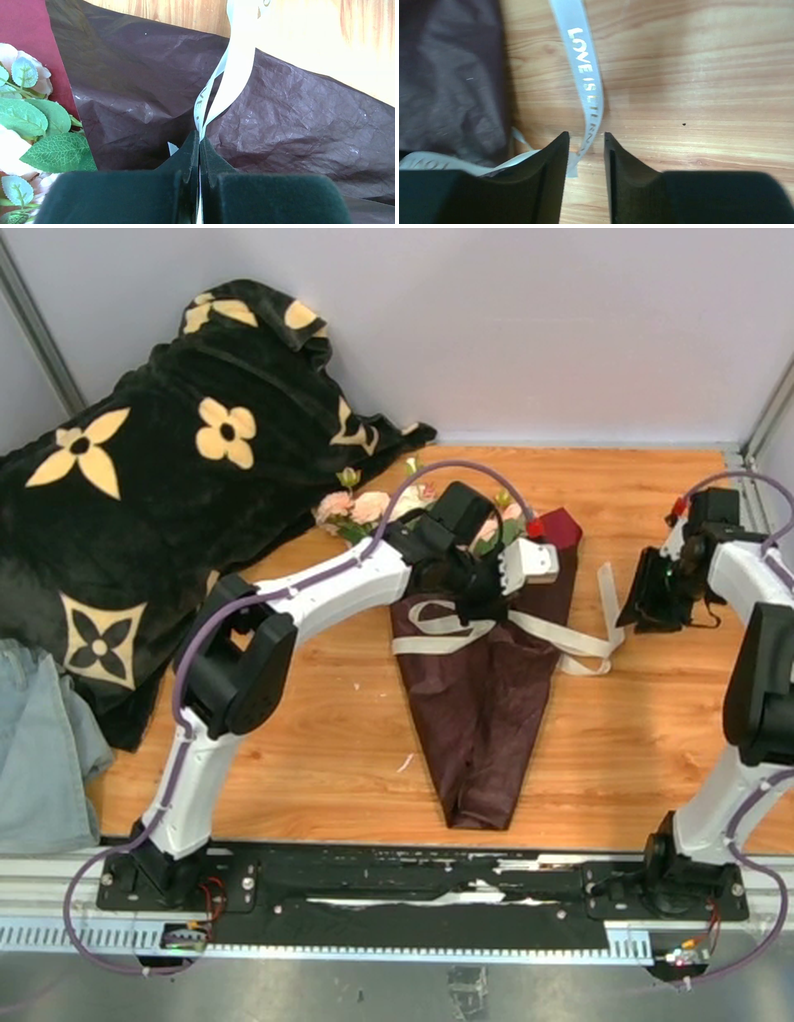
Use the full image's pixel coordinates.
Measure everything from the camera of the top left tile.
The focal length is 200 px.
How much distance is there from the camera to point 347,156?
182 mm

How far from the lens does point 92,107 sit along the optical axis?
0.14 meters

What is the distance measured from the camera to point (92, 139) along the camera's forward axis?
14.2cm

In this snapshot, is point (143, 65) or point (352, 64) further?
point (352, 64)

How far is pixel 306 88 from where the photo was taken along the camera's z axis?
175 millimetres

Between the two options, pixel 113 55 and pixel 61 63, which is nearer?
pixel 113 55

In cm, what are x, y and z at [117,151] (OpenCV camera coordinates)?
(-6.3, 2.8, 15.0)

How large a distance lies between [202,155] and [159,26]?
0.460ft

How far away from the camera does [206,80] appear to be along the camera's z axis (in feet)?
0.62

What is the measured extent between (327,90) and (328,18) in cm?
9.1

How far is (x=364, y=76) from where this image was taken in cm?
20.9

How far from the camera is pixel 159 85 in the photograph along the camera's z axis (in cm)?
18.2

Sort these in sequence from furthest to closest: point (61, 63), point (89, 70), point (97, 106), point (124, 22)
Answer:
point (61, 63) → point (124, 22) → point (89, 70) → point (97, 106)

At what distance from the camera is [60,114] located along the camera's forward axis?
0.18m

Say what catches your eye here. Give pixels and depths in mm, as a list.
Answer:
- ribbon (233,70): 137 mm

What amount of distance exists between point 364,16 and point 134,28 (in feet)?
0.77

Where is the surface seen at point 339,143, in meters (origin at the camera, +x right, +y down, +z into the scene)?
(0.126, 0.027, 0.181)

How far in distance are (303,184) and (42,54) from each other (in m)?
0.28
